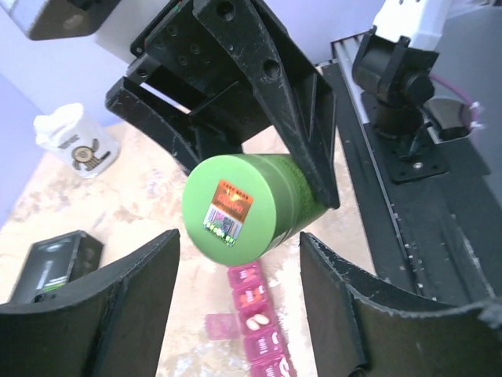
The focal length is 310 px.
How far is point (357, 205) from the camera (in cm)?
41.3
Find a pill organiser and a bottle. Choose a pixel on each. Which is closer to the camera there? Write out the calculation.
Pill organiser: at (265, 349), depth ≈ 31.9 cm
Bottle: at (68, 133), depth ≈ 56.5 cm
Comparison: 31.9 < 56.5
Answer: pill organiser
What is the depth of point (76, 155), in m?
0.596
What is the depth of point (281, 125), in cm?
15.6
